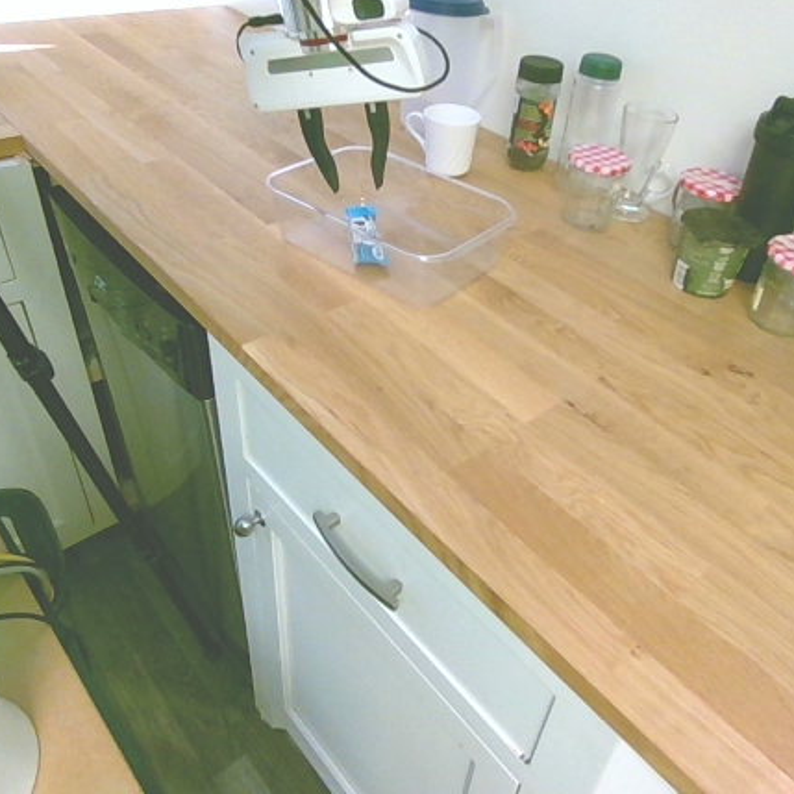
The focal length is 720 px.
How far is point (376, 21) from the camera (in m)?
0.72
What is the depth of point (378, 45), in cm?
74.0
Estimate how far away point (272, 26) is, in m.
0.76
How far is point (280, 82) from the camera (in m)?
0.78
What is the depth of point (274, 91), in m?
0.78
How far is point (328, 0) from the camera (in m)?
0.70
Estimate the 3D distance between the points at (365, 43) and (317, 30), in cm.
5.0
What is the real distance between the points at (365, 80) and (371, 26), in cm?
5.6
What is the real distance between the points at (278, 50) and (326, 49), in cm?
5.3
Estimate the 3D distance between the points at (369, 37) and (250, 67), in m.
0.14
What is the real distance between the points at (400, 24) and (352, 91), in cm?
8.8
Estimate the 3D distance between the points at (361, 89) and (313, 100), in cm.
5.7
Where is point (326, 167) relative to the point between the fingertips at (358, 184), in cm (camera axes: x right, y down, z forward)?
-3.4, -1.6, -1.5
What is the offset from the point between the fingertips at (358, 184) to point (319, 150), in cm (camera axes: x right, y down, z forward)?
-4.1, -3.2, -2.4
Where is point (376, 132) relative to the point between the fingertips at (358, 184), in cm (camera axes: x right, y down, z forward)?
2.6, -4.6, -4.8
